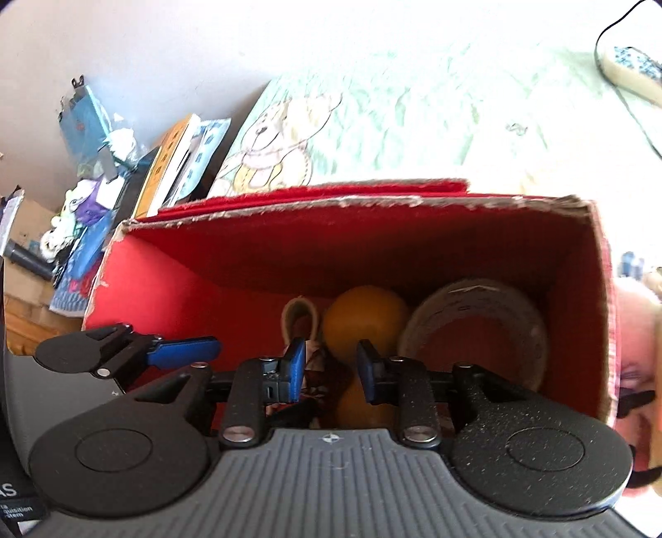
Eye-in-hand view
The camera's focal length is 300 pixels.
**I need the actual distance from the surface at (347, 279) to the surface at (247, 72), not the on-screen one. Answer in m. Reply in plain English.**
That's roughly 0.515 metres.

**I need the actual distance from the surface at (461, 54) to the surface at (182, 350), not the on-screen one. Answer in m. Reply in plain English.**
That's roughly 0.506 metres.

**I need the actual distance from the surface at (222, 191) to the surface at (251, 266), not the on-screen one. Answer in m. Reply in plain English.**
That's roughly 0.207 metres.

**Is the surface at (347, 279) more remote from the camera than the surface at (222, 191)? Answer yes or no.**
no

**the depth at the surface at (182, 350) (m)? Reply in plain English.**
The depth is 0.190 metres.

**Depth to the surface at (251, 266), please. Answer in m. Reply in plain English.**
I'd say 0.232 metres.

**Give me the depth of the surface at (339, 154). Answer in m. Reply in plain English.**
The camera is 0.338 metres from the surface at (339, 154).

